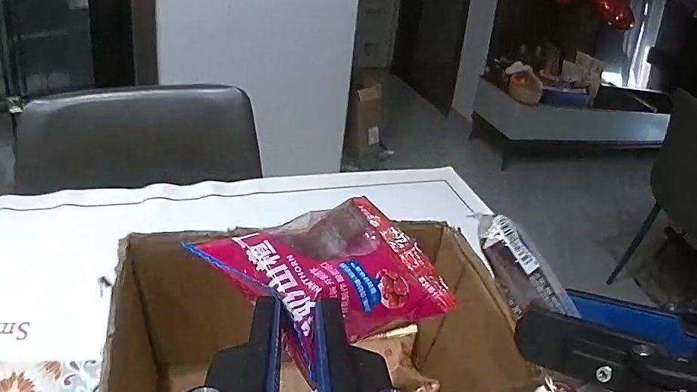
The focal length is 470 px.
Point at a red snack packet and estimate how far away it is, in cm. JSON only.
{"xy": [350, 255], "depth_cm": 14.1}
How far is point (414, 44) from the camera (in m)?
3.306
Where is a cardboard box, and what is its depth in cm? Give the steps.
Pixel: (363, 135)
Opposite edges: (362, 155), (365, 73)
Apparent size = √((365 − 362)² + (155 − 73)²) = 82 px
Actual size ≈ 28.8 cm
Depth = focal length × actual size ÷ apparent size = 470 × 28.8 ÷ 82 = 165.1 cm
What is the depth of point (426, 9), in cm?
305.1
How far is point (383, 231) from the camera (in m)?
0.156
